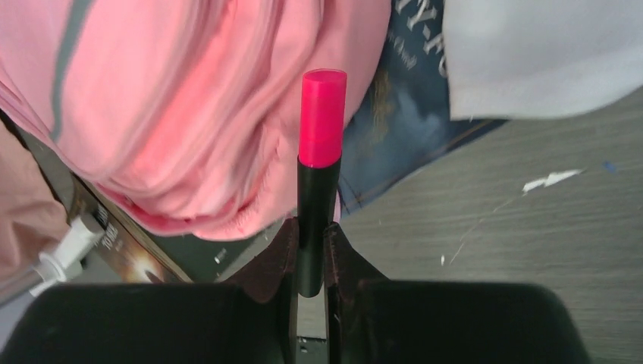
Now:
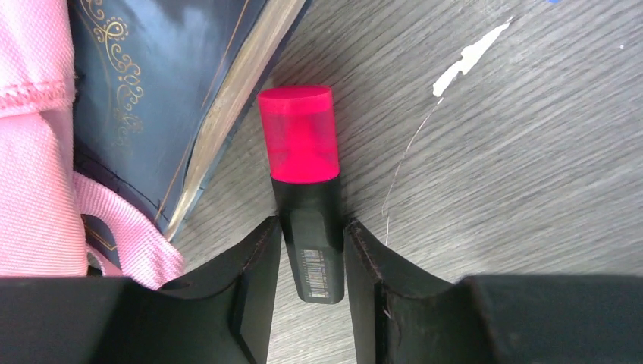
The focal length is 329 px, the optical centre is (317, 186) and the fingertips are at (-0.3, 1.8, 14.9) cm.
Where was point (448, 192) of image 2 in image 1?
[506, 244]
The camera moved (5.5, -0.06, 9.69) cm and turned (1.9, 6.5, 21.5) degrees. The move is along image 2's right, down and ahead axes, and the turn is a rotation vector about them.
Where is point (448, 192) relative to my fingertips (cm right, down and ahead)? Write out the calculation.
Same point in image 1: (506, 244)
Lens distortion: small, but the shift is too small to rely on once the turn is undone
Depth ~ 13.5 cm
Right of the camera = (x - centre x) * depth / focal length = (448 - 317) * 13.5 / 329 = 5.4 cm
Down from the camera = (y - centre y) * depth / focal length = (192 - 186) * 13.5 / 329 = 0.2 cm
From the fingertips = (right, down, depth) - fingertips = (5.4, 0.2, 13.5) - (-0.3, 1.8, 14.9) = (5.7, -1.6, -1.4) cm
Would the fingertips close on that exact spot? no
